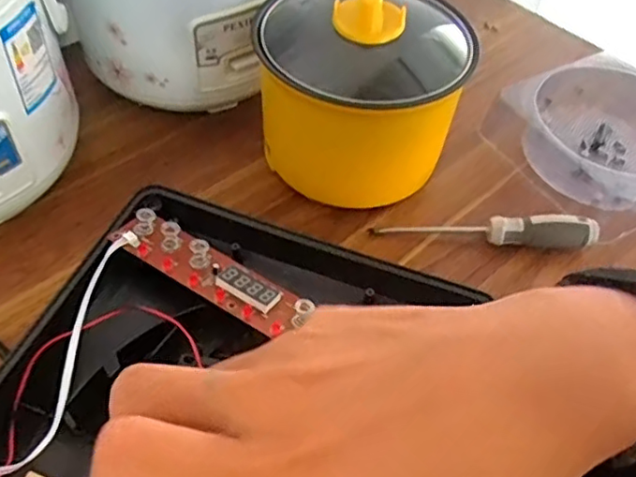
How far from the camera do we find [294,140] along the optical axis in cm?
49.8

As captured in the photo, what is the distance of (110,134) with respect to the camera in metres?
0.556

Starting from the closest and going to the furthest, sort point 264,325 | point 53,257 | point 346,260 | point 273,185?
point 264,325
point 346,260
point 53,257
point 273,185

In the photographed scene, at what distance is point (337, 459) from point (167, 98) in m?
0.455

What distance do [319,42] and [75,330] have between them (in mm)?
323

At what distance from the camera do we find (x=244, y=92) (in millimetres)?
564

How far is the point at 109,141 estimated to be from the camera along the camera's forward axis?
551 mm

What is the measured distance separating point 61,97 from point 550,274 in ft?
1.347

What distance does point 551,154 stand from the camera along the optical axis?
0.566 m

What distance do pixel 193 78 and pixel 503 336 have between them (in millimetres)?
426

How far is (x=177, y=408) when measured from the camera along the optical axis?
0.176 m

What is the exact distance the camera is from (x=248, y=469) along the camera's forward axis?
0.156 meters

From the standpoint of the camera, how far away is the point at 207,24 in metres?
0.499

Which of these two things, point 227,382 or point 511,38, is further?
point 511,38

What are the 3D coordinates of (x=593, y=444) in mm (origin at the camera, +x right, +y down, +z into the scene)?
(74, 55, 162)

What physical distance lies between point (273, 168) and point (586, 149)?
308mm

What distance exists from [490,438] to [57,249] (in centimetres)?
40.6

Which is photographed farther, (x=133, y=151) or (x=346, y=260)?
(x=133, y=151)

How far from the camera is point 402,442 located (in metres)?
0.159

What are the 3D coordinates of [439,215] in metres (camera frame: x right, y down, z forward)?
(0.107, -0.020, 0.529)

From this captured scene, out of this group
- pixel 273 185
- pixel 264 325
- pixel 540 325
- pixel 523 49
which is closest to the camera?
pixel 540 325

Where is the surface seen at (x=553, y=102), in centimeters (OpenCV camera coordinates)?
(24.8, -14.3, 63.7)

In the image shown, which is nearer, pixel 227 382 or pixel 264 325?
pixel 227 382
